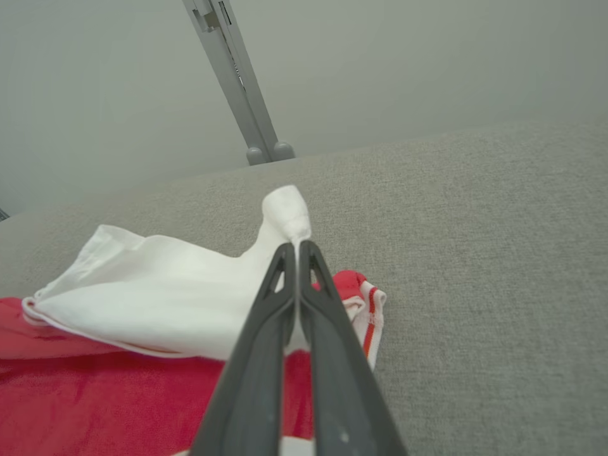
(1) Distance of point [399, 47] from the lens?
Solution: Around 19.9 in.
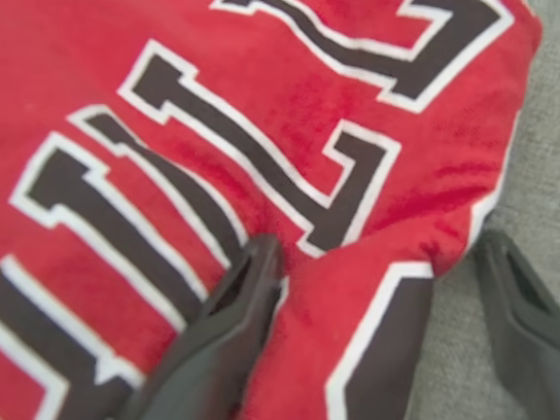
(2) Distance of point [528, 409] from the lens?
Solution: Around 2.8 in.
